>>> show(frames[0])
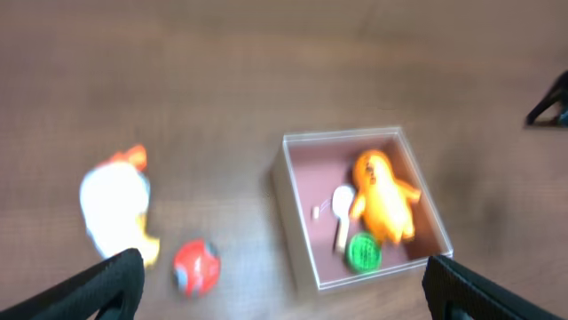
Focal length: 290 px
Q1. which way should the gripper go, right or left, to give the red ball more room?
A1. Right

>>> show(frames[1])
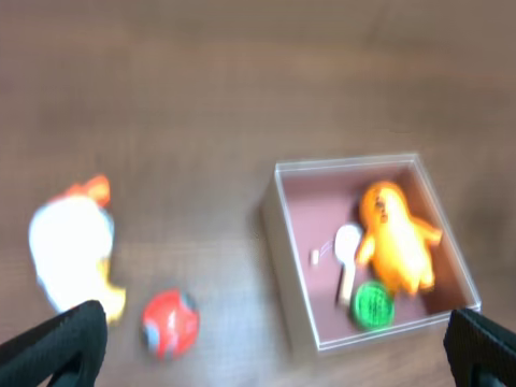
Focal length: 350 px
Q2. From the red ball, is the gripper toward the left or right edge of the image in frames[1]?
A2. Right

